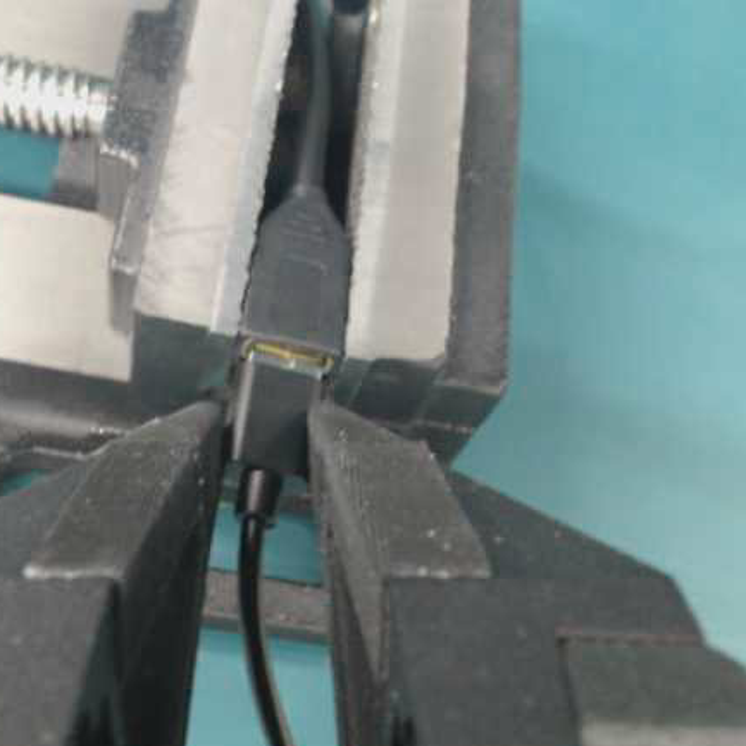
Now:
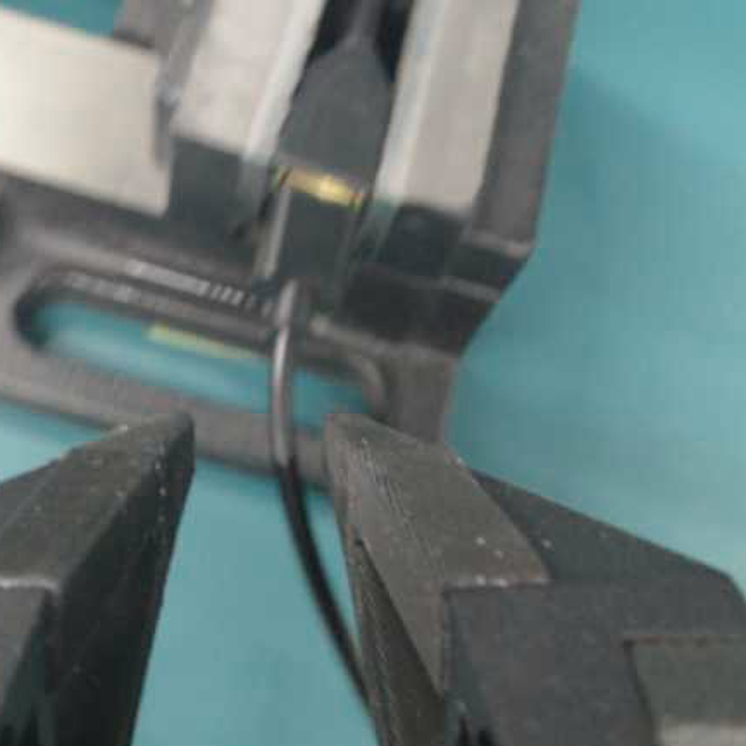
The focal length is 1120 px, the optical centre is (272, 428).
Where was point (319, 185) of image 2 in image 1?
[287, 350]
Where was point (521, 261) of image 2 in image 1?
[494, 399]
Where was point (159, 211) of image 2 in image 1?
[124, 377]
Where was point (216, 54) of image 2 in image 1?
[168, 224]
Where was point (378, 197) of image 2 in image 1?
[348, 353]
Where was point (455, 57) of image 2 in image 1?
[407, 199]
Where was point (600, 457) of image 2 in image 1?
hidden
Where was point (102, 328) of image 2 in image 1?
hidden
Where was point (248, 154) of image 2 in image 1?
[212, 325]
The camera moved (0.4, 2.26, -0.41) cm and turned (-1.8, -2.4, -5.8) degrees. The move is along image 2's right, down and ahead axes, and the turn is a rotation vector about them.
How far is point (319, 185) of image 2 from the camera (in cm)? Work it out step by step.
Same point in image 1: (287, 350)
Lens distortion: small
Without the rotation = (287, 350) rotated by (1.8, 2.4, 5.8) degrees = (344, 319)
Shift in y = 319 - 185 = 134 px
Pixels from centre = 319 - 428 = -109 px
Depth = (focal length * move down - pixels from centre * move ahead) / shift = (1120 * 2.26 - (-109) * (-0.41)) / 134 = (2531.2 - 44.69) / 134 = 2486.51 / 134 = 18.6 cm
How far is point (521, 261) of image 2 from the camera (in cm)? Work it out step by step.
Same point in image 1: (494, 399)
Lens distortion: small
Without the rotation = (494, 399) rotated by (1.8, 2.4, 5.8) degrees = (547, 389)
Shift in y = 389 - 261 = 128 px
Pixels from centre = 389 - 428 = -39 px
Depth = (focal length * move down - pixels from centre * move ahead) / shift = (1120 * 2.26 - (-39) * (-0.41)) / 128 = (2531.2 - 15.99) / 128 = 2515.21 / 128 = 19.7 cm
